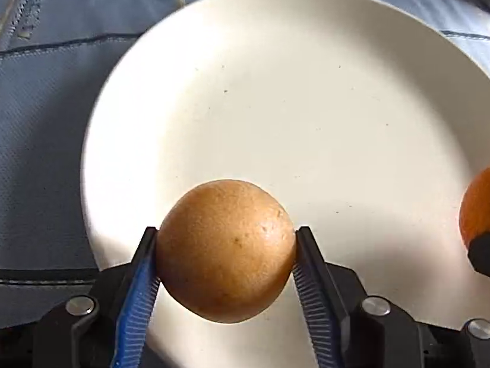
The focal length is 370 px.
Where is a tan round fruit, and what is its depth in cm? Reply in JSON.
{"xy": [226, 239], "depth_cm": 9.9}
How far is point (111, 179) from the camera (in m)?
0.156
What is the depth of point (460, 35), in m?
0.278
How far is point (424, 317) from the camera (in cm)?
14.6
